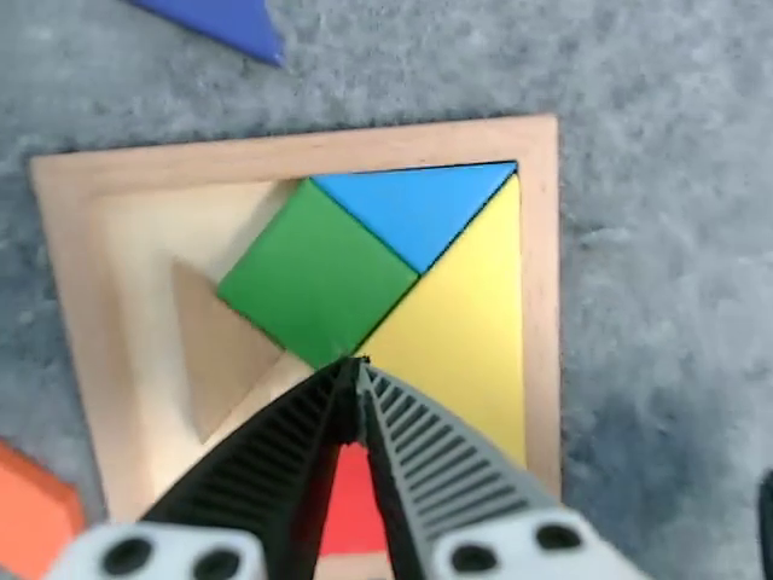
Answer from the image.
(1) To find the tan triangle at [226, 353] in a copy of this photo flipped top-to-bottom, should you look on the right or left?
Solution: Left.
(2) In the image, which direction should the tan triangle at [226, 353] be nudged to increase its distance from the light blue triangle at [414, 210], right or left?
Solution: Left.
